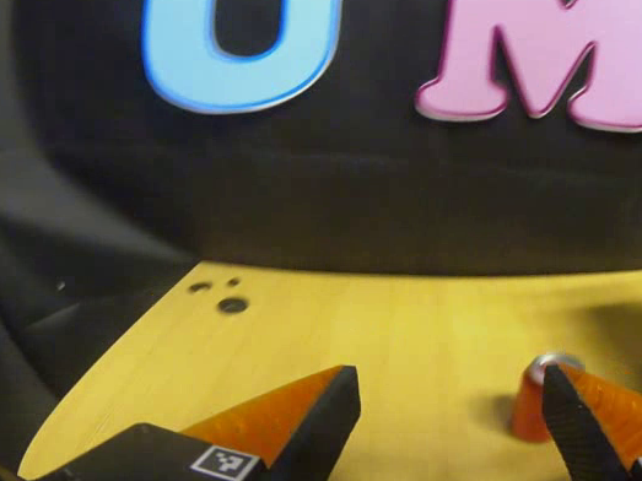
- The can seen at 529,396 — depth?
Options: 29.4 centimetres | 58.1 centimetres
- 29.4 centimetres
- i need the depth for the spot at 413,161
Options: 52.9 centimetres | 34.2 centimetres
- 52.9 centimetres
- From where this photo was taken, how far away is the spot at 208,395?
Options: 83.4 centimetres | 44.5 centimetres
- 44.5 centimetres
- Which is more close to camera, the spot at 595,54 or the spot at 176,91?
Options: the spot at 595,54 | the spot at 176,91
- the spot at 595,54
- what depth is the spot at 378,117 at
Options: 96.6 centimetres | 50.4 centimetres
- 50.4 centimetres
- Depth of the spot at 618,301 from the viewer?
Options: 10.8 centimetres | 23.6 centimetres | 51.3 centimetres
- 51.3 centimetres
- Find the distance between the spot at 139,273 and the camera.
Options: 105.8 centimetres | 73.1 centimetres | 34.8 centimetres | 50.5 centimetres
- 73.1 centimetres
